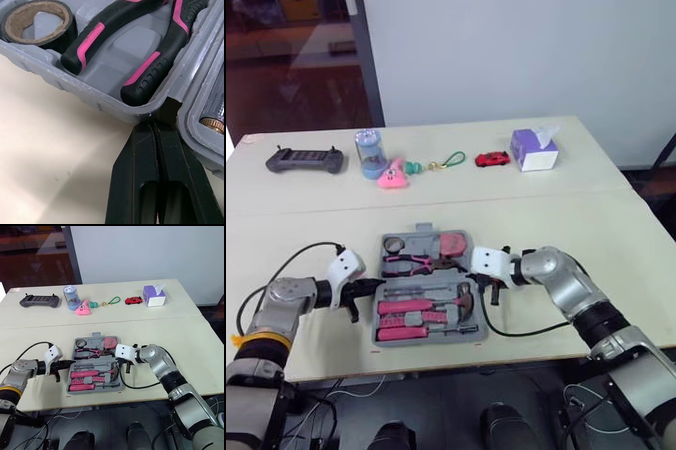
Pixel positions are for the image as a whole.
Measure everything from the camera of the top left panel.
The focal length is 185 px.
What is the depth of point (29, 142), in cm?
10.7
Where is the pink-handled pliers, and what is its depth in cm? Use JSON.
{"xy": [137, 70], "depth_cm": 9.4}
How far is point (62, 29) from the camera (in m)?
0.11
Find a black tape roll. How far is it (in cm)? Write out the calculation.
Pixel: (64, 28)
Endpoints: (5, 15), (75, 30)
Apparent size = sqrt((75 - 5)^2 + (30 - 15)^2) = 72 px
Physical size ≈ 4.3 cm
Distance = focal length * physical size / apparent size = 185 * 4.3 / 72 = 11.0 cm
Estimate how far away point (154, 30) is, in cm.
12.2
